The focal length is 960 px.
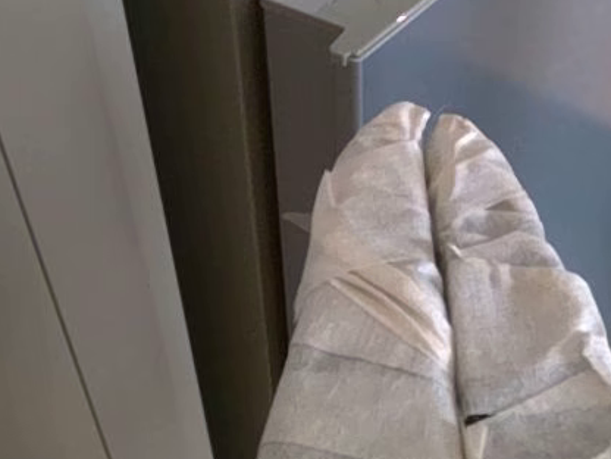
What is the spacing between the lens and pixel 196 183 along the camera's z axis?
47.1 centimetres

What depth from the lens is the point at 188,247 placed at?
0.509 metres

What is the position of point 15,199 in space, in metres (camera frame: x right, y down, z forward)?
(-0.110, -0.012, 0.366)

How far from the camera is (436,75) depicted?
1.367 ft

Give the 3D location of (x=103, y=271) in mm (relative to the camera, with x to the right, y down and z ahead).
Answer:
(-90, 18, 431)

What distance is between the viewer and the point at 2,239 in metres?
0.370

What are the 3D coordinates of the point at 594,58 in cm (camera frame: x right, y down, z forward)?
(18.0, -10.8, 60.0)

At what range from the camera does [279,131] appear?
1.392ft

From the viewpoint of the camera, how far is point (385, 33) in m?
0.367

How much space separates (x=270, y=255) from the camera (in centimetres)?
49.7

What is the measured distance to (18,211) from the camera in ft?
1.216

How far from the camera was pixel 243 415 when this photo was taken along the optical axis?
61.6 centimetres
